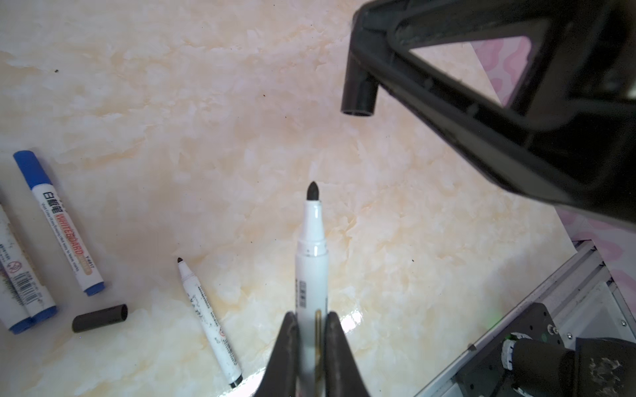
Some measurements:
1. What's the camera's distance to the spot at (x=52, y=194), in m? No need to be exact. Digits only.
0.20
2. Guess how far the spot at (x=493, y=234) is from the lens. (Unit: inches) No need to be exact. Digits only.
14
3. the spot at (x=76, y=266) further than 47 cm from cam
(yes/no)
No
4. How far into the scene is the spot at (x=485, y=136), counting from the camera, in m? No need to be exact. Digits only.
0.06
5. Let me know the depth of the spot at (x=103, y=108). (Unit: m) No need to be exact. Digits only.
0.24
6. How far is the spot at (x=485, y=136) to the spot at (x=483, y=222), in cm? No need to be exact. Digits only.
39
